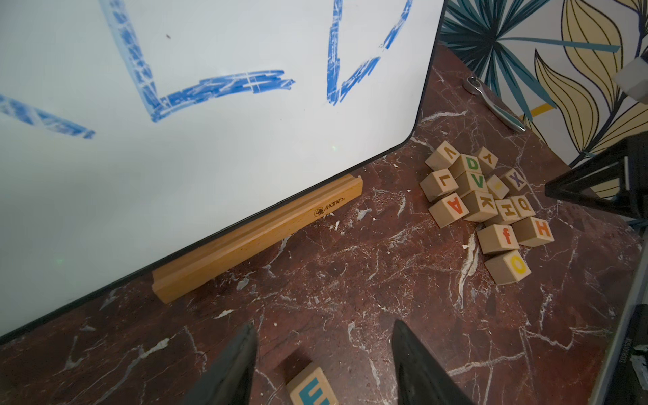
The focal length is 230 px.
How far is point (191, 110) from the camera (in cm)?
13.2
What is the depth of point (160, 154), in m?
0.133
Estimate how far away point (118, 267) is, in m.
0.151
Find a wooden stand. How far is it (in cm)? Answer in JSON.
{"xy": [183, 274], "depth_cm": 16.0}
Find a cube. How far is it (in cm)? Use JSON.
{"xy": [532, 230], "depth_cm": 31.5}
